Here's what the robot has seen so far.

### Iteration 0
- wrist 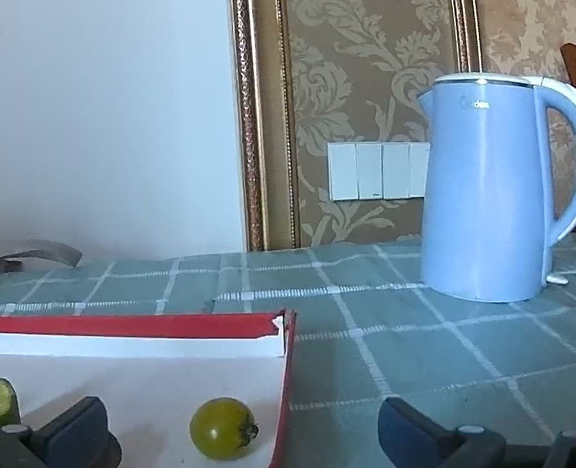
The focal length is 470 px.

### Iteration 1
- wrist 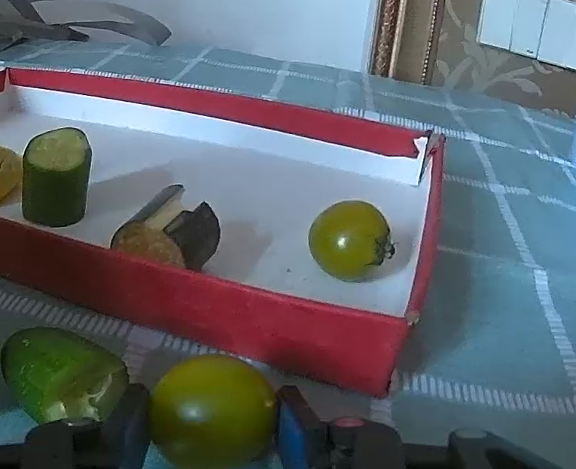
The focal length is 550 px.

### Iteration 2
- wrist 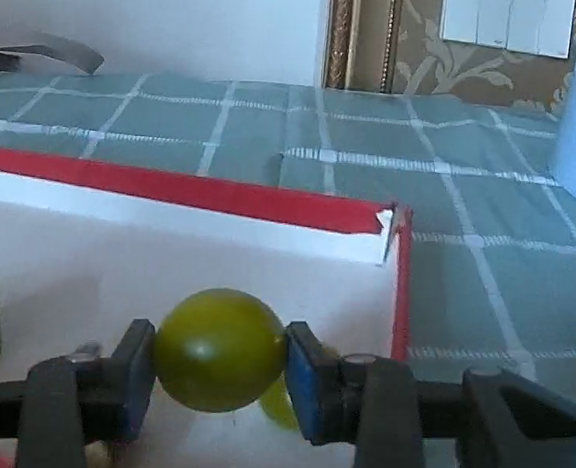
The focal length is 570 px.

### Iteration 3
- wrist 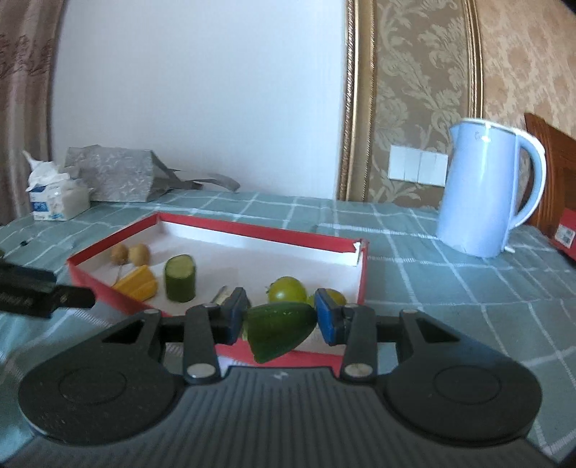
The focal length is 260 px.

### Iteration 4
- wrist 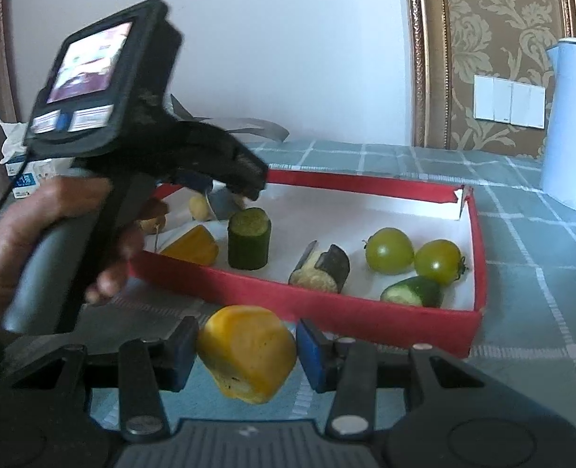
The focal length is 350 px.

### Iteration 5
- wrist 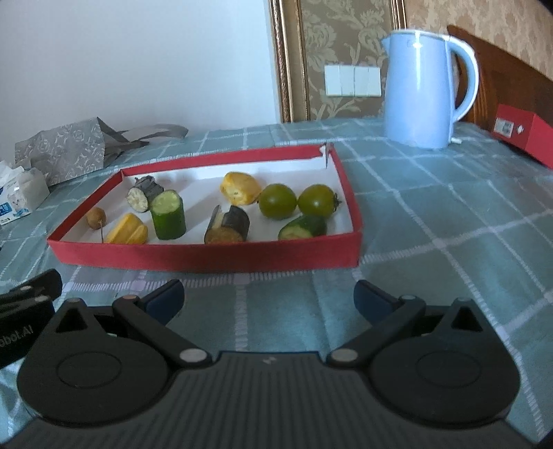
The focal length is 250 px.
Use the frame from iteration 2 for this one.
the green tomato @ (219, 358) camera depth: 12.8 cm
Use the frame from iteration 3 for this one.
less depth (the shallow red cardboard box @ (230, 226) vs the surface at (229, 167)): the shallow red cardboard box @ (230, 226)
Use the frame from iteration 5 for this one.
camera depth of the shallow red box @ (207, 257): 18.5 cm
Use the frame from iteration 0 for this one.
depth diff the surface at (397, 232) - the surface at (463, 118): 30.8 cm
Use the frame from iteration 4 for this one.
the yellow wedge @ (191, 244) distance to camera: 26.0 cm
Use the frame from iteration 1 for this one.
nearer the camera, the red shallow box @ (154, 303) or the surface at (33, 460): the surface at (33, 460)
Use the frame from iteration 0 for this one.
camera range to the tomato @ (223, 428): 22.9 cm
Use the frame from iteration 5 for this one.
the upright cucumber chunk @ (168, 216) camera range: 22.6 cm
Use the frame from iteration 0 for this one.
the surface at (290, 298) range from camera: 48.4 cm
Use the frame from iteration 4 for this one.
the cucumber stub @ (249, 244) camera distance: 25.8 cm
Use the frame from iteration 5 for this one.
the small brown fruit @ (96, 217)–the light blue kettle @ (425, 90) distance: 56.2 cm
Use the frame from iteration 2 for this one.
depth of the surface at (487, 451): 7.3 cm
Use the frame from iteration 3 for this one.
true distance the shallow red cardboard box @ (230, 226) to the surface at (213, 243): 3.6 cm
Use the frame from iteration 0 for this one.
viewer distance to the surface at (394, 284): 51.6 cm
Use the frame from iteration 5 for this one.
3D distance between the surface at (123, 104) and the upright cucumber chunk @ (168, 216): 68.4 cm
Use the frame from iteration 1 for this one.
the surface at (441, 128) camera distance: 47.7 cm
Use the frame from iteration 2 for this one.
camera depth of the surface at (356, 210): 30.4 cm
